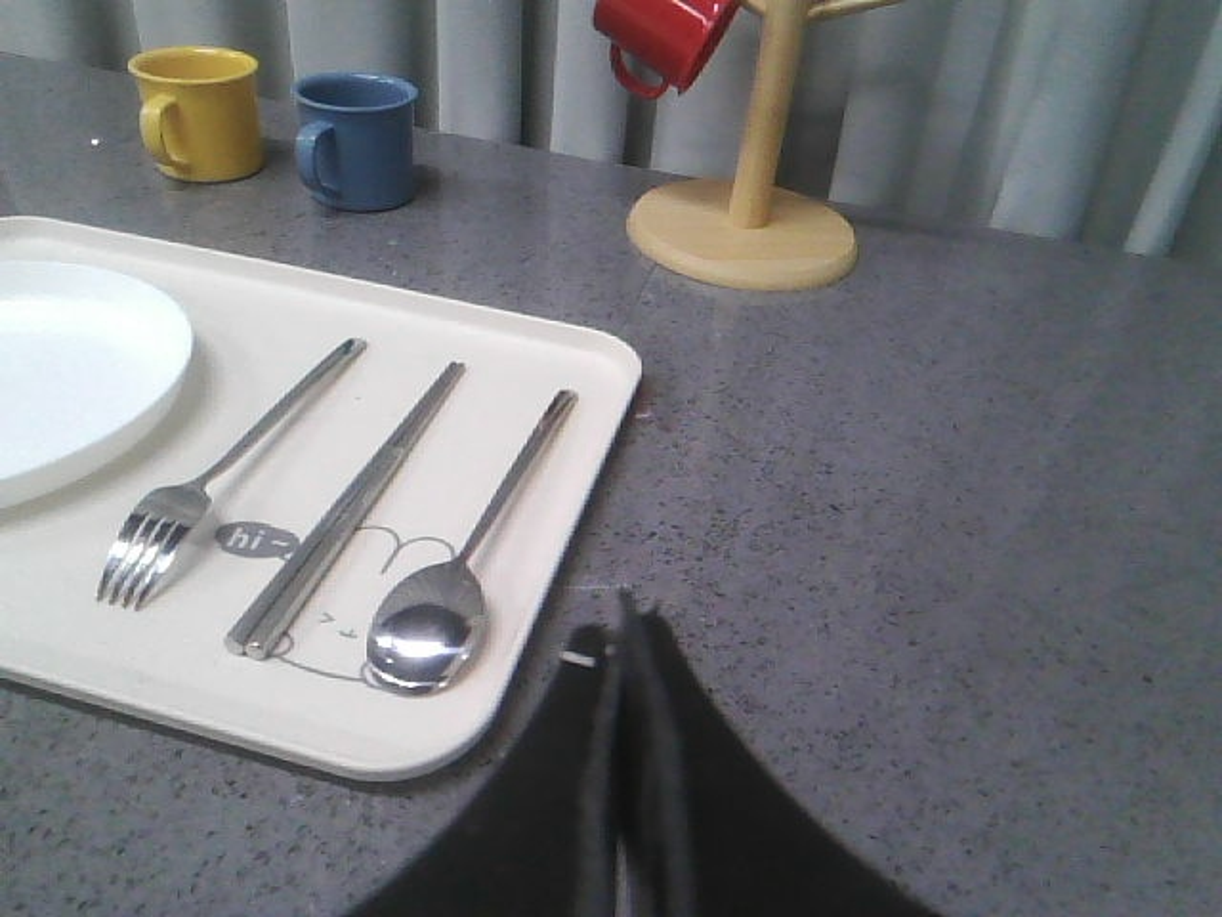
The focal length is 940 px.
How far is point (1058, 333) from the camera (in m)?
0.55
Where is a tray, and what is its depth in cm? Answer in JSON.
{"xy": [308, 707], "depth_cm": 29.5}
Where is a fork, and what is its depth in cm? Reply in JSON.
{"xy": [149, 535], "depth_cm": 33.4}
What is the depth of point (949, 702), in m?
0.32
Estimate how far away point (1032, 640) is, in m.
0.35
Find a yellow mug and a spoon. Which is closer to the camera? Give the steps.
Yellow mug: pixel (201, 134), depth ≈ 60.2 cm
Spoon: pixel (430, 621), depth ≈ 31.4 cm
Compare the depths: 31.4 < 60.2
Closer: spoon
